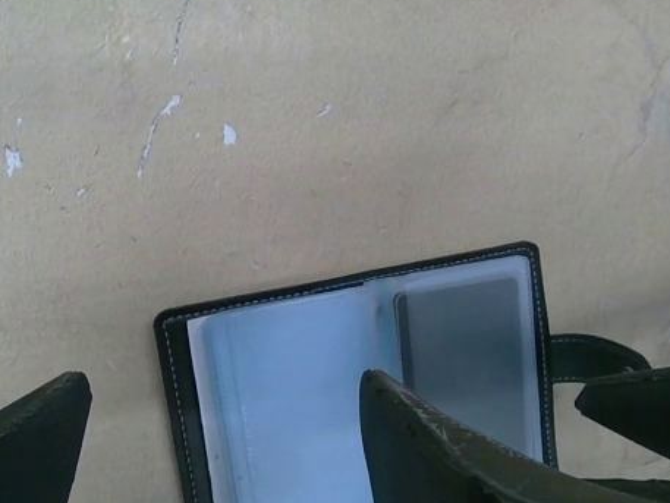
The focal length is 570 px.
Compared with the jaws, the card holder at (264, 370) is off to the right.
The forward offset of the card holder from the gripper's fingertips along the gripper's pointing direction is 3.0 cm.
